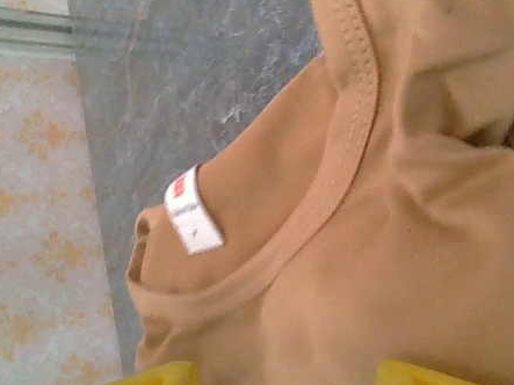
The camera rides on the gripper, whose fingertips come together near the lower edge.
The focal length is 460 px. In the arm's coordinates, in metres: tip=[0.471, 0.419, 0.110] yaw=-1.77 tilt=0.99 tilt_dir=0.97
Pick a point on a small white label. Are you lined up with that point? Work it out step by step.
Small white label: at (194, 225)
Going straight down, the gripper lands at: (391, 343)
Gap right in the image ≈ -0.098 m
Gap up in the image ≈ 0.018 m
Image right, in the arm's axes = (cos(yaw), sin(yaw)) = (cos(-1.77), sin(-1.77)) = (-0.198, -0.980)
Image up, in the arm's axes = (-sin(yaw), cos(yaw)) = (0.980, -0.198)
Move = gap right × image right + gap up × image up = -0.098 × (-0.198, -0.980) + 0.018 × (0.980, -0.198) = (0.037, 0.092) m
New position = tip + move = (0.471, 0.419) + (0.037, 0.092) = (0.508, 0.511) m
Length of the move = √(0.037² + 0.092²) = 0.099 m
Lined up (within 0.02 m)? 0.099 ≥ 0.02, so no
